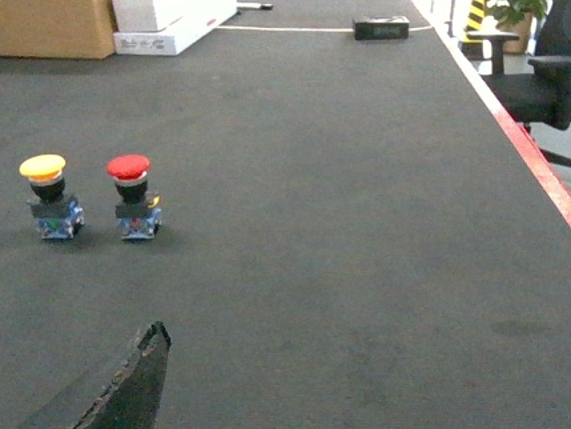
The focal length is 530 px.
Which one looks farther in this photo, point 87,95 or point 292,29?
point 292,29

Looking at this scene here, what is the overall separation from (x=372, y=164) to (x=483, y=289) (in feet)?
0.92

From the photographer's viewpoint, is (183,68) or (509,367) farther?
(183,68)

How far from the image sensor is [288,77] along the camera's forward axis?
1041 millimetres

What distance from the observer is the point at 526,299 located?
441 millimetres

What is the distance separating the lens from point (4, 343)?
1.387 feet

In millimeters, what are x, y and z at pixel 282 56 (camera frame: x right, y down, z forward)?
(-5, -345, 1184)

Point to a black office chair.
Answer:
[562, 41]

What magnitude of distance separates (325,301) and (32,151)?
511 mm

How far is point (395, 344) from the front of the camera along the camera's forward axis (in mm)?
400

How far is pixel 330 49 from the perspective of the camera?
1.23 m

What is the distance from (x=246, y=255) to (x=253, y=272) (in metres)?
0.03

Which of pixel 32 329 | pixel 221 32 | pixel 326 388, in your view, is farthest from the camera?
pixel 221 32

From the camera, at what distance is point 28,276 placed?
1.632 feet

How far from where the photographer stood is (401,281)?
0.47 m

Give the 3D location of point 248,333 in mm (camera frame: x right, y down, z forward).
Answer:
(-28, 93, 418)

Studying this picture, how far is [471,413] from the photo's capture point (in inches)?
13.45

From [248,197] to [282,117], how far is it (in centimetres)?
27.6
